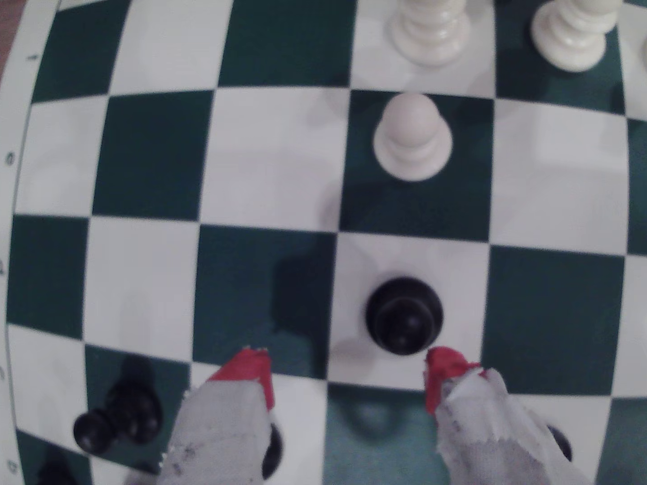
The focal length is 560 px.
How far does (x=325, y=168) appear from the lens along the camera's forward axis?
137 mm

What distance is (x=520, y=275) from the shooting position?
128mm

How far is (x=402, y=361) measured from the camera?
13.2 cm

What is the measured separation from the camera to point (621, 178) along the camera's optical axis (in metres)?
0.124

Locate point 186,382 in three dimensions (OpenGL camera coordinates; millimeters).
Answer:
(-37, -37, -141)

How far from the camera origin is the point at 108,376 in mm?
145

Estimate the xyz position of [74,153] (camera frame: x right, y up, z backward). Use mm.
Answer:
(-77, 27, -151)

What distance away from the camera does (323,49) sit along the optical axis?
5.49 inches

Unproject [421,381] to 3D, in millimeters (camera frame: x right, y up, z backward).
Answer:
(23, -34, -130)

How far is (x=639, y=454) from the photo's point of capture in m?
0.119

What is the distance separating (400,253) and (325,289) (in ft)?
0.066

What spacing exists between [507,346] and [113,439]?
0.101 meters

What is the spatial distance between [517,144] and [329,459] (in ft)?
0.305

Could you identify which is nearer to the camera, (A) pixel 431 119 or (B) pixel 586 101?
(A) pixel 431 119

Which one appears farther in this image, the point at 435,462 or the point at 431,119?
the point at 435,462

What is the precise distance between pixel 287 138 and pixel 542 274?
7.2cm

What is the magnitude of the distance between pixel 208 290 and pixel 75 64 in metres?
0.090

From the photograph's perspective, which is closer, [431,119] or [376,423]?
[431,119]

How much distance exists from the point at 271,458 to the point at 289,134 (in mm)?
84

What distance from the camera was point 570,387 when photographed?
4.87 inches

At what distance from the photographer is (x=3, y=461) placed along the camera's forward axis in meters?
0.153
